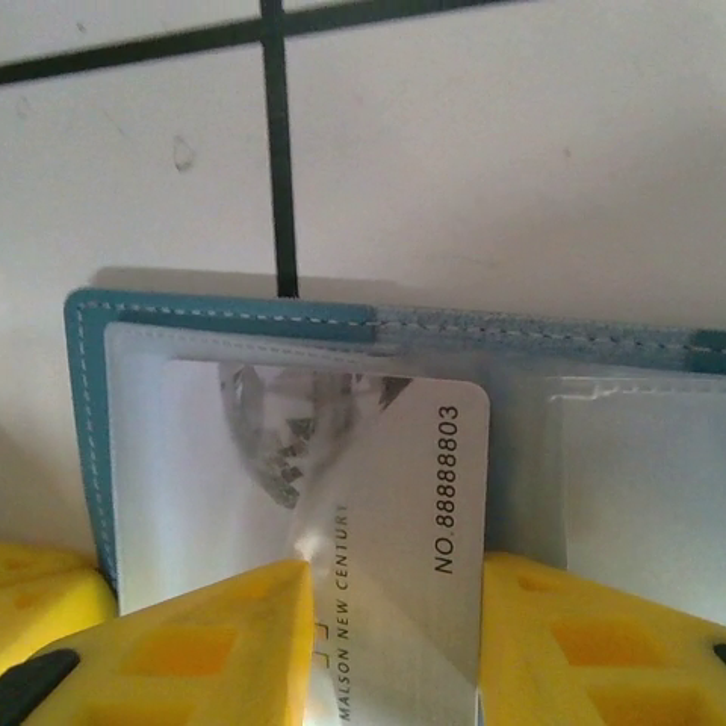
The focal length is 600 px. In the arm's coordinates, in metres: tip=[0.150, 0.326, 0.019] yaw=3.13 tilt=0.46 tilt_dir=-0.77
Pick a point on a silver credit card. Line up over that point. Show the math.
Silver credit card: pixel (390, 456)
Spot straight below the gripper: (387, 589)
Offset right in the image ≈ 0.002 m
Offset up in the image ≈ 0.022 m
Image right, in the arm's axes = (cos(yaw), sin(yaw)) = (cos(3.13), sin(3.13)) = (-1.000, 0.012)
Image up, in the arm's axes = (-sin(yaw), cos(yaw)) = (-0.012, -1.000)
Move = offset right * image right + offset up * image up = 0.002 * (-1.000, 0.012) + 0.022 * (-0.012, -1.000) = (-0.002, -0.022) m
Goal = tip + move = (0.150, 0.326) + (-0.002, -0.022) = (0.148, 0.304) m
Length of the move = sqrt((-0.002)^2 + (-0.022)^2) = 0.022 m
Lined up before moving (within 0.02 m)? 0.022 >= 0.02, so no
